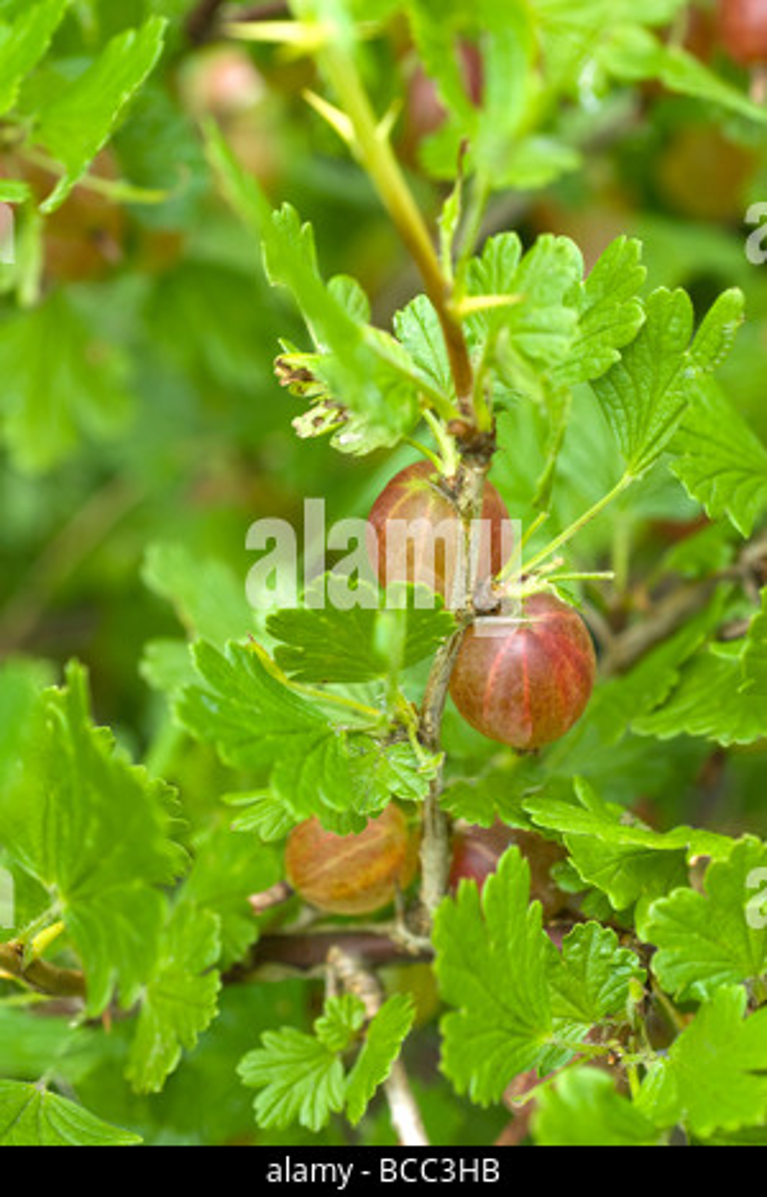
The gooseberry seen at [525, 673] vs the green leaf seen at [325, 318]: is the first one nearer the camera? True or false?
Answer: false
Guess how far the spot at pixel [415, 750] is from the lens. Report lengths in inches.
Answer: 9.8
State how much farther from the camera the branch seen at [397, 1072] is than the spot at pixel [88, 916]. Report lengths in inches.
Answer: 1.5
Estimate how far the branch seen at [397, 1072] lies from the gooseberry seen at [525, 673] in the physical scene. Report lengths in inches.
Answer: 2.5
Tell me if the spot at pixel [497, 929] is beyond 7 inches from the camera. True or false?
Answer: true
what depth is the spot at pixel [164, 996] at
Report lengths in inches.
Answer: 10.3
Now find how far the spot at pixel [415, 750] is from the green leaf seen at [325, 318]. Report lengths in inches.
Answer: 2.4
